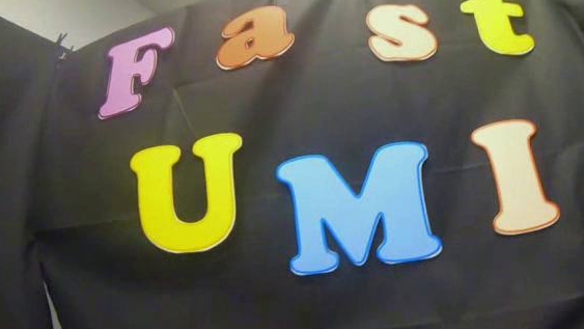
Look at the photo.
So how far away from us is point (557, 66) in this picture?
Options: 255.8 centimeters | 108.8 centimeters | 70.9 centimeters | 166.8 centimeters
-> 70.9 centimeters
How much distance separates the camera from point (435, 187)?
Options: 128.7 centimeters | 71.9 centimeters | 230.2 centimeters | 40.2 centimeters
-> 71.9 centimeters
Measure point (471, 209) to point (525, 269), straight line.
Options: 90.1 centimeters | 21.0 centimeters | 10.1 centimeters | 43.5 centimeters
-> 21.0 centimeters
Need to know the nearer one: point (163, 45) or point (565, 180).
Options: point (163, 45) | point (565, 180)
-> point (565, 180)
Compared with point (214, 147), is point (525, 269) closer to the camera?
Options: No | Yes
-> Yes
Roughly how far is point (565, 180) from point (163, 45) in the actual scene?
Options: 214.0 centimeters | 131.5 centimeters | 348.2 centimeters | 80.8 centimeters
-> 131.5 centimeters
Is point (471, 209) more than 29 centimeters from where the picture was taken?
Options: No | Yes
-> Yes
I'd like to know the distance between point (557, 66) and point (214, 147).
Options: 62.5 centimeters | 241.9 centimeters | 98.1 centimeters | 154.1 centimeters
-> 98.1 centimeters
